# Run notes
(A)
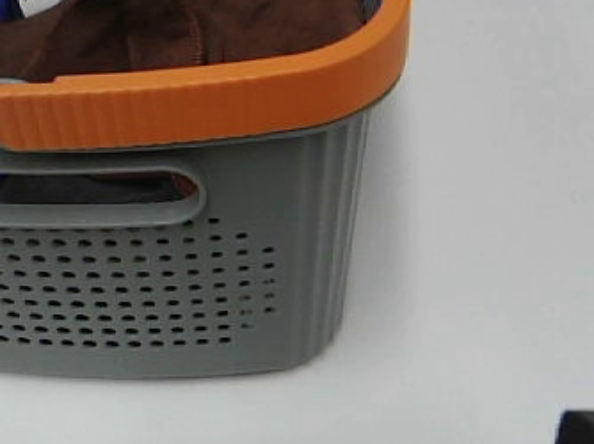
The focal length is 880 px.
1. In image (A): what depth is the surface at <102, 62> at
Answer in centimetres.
46.7cm.
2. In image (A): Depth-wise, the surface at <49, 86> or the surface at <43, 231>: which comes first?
The surface at <49, 86>.
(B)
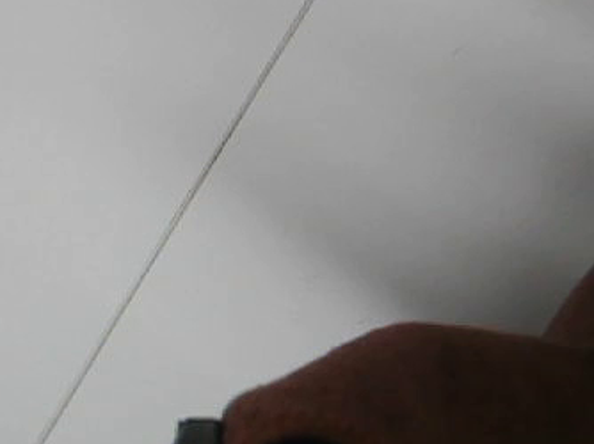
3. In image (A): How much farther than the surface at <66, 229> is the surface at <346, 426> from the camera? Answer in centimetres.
8.2cm.
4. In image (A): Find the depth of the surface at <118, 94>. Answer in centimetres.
27.1cm.
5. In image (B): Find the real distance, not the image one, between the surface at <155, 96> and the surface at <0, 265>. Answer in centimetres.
14.3cm.
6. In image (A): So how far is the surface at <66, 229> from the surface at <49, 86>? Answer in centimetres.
7.1cm.
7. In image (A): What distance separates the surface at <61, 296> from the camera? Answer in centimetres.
36.2cm.
